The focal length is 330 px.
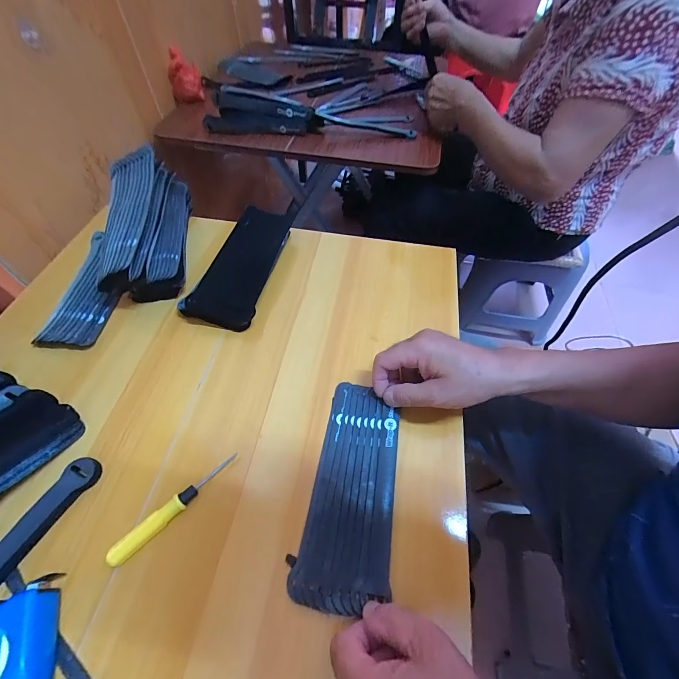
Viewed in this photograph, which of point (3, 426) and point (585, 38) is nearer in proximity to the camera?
point (3, 426)

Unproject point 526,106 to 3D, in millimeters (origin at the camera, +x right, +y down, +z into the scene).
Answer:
(335, -417, 588)

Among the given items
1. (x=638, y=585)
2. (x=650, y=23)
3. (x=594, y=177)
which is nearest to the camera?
(x=638, y=585)

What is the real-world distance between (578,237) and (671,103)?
23.7 centimetres

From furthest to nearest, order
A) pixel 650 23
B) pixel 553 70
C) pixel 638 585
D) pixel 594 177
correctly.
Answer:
pixel 594 177 > pixel 553 70 > pixel 650 23 > pixel 638 585

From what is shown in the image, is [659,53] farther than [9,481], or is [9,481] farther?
[659,53]

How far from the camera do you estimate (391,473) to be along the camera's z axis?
32.9 centimetres

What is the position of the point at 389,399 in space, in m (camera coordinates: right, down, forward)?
(0.053, 0.064, 0.353)

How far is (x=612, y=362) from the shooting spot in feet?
1.073

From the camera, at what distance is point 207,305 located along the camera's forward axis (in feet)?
1.349

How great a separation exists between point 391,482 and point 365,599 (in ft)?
0.315

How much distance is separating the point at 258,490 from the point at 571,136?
0.610 metres

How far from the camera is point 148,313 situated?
0.445 m

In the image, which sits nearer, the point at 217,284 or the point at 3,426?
the point at 3,426

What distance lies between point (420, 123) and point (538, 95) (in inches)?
8.30

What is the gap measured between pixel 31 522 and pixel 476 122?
2.860 ft

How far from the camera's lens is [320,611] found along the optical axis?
10.39 inches

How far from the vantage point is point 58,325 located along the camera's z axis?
1.329 feet

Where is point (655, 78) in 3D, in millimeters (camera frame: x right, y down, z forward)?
(416, -344, 433)

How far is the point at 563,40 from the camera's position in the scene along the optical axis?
20.68 inches

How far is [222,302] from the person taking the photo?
0.414 meters

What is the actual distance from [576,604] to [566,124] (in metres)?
0.606

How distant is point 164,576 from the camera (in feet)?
0.892
